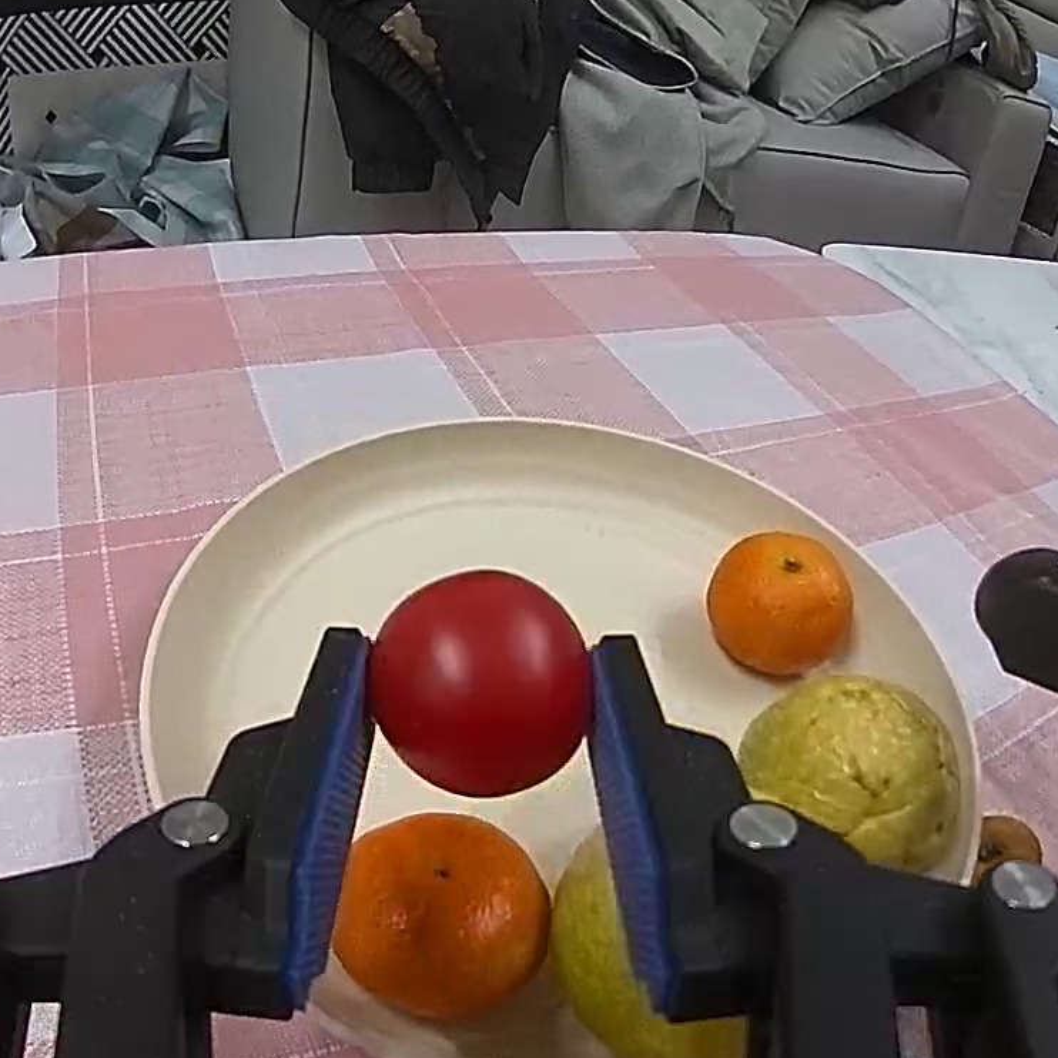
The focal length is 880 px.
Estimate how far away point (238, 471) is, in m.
0.272
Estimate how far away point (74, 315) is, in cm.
33.6
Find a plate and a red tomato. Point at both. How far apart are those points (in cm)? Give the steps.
Plate: at (625, 524), depth ≈ 26.3 cm
Red tomato: at (482, 666), depth ≈ 10.8 cm
Offset across the image ≈ 4.4 cm
Depth offset = 26.3 − 10.8 = 15.5 cm
Distance = √(offset across the image² + depth offset²) = √(4.4² + 15.5²) = 16.1 cm
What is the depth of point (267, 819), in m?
0.080
